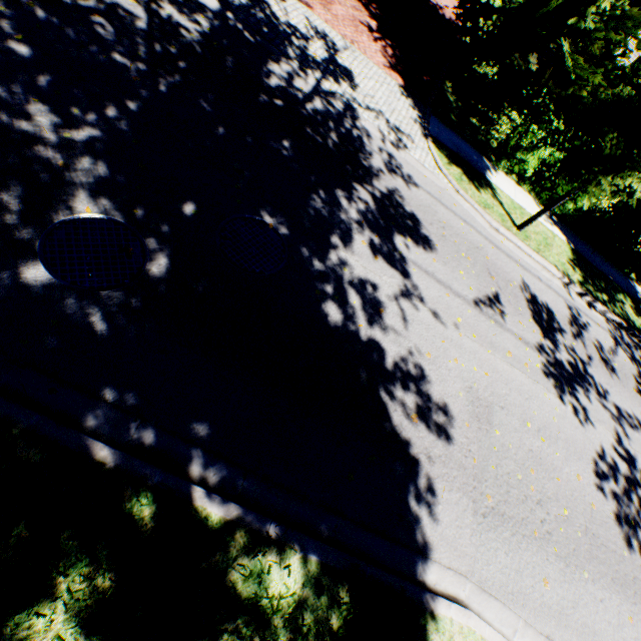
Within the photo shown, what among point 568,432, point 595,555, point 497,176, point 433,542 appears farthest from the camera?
point 497,176

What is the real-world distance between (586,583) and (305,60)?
41.2 feet

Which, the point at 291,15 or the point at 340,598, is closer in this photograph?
the point at 340,598

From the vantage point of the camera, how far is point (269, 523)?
3619 millimetres

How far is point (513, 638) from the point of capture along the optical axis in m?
4.41

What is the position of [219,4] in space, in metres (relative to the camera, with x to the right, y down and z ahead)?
(-2.41, -7.56, 7.67)

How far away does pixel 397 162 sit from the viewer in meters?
8.32

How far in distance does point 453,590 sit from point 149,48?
10.3 metres

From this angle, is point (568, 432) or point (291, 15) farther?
point (291, 15)

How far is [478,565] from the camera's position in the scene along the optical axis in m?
4.66

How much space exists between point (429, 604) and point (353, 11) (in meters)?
15.6

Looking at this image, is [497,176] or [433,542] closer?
[433,542]

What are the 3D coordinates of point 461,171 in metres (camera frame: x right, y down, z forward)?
(4.22, -4.46, 9.62)

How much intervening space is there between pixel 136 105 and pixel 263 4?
6.00m

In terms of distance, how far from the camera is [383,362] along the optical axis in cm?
543

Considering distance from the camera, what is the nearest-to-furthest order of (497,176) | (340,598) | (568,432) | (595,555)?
(340,598), (595,555), (568,432), (497,176)

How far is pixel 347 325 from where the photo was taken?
5.41 metres

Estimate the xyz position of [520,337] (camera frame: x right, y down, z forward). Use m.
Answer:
(4.71, 0.39, 7.56)

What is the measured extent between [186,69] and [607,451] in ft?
39.4

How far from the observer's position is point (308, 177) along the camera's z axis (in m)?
6.52

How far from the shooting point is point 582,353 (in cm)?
855

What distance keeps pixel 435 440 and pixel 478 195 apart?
298 inches

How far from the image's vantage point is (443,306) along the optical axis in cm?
673
